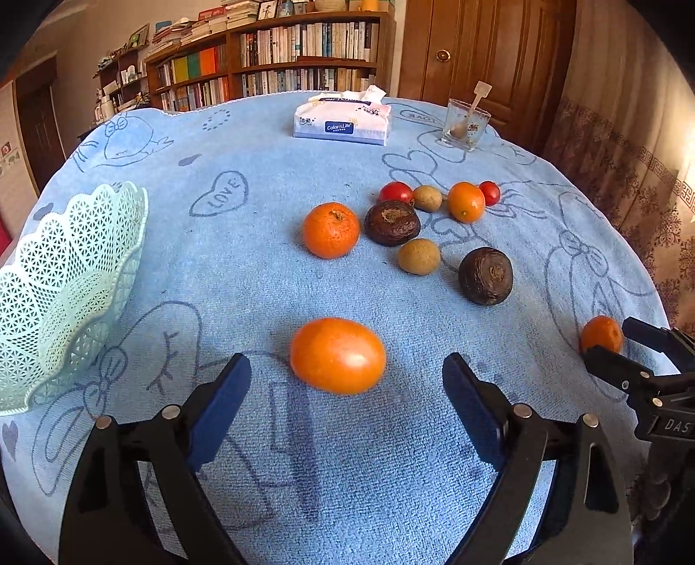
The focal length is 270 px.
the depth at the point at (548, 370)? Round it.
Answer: Relative to the camera, the point at (548, 370) sits at a depth of 13 centimetres.
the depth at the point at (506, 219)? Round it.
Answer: Relative to the camera, the point at (506, 219) sits at a depth of 24 centimetres.
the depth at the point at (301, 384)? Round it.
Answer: Relative to the camera, the point at (301, 384) sits at a depth of 13 centimetres.
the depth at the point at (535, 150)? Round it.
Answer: Relative to the camera, the point at (535, 150) sits at a depth of 101 centimetres.
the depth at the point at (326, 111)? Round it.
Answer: Relative to the camera, the point at (326, 111) sits at a depth of 30 centimetres.
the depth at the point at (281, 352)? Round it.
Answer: Relative to the camera, the point at (281, 352) sits at a depth of 14 centimetres.
